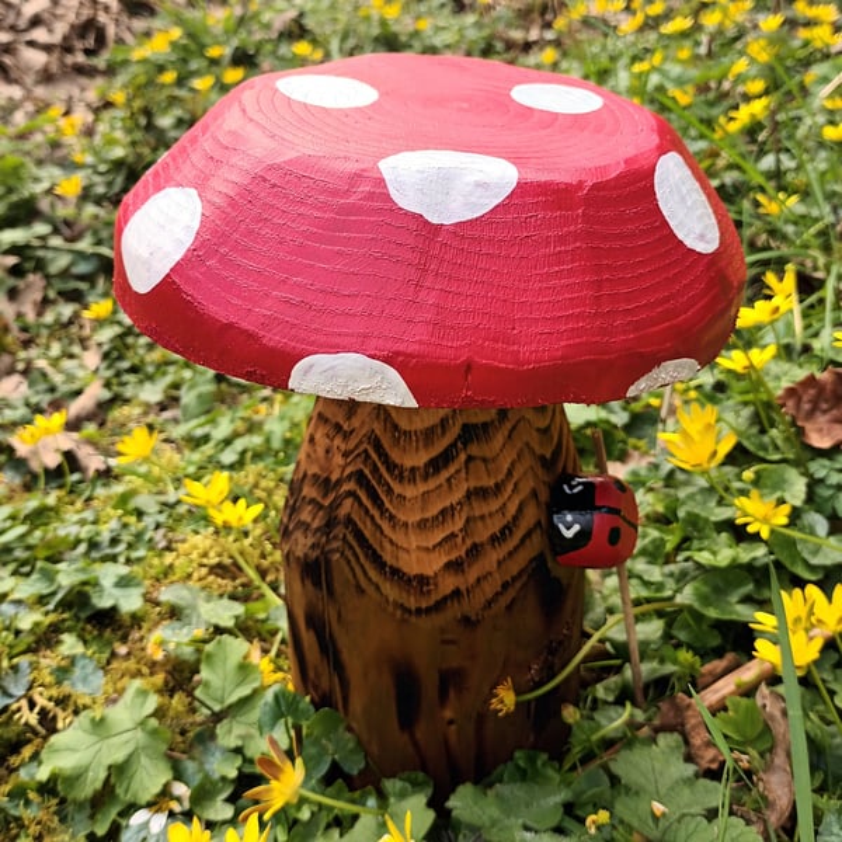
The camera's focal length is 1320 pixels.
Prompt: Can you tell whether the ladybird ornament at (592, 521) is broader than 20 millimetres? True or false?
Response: True

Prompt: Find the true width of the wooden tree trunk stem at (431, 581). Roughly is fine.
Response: 12 centimetres

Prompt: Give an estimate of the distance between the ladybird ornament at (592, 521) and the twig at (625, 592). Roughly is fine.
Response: 5 centimetres

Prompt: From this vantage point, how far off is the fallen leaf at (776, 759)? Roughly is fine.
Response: 55 centimetres

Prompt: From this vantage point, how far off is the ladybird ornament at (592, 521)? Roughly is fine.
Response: 52 centimetres

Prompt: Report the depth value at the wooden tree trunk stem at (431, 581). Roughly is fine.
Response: 52 centimetres

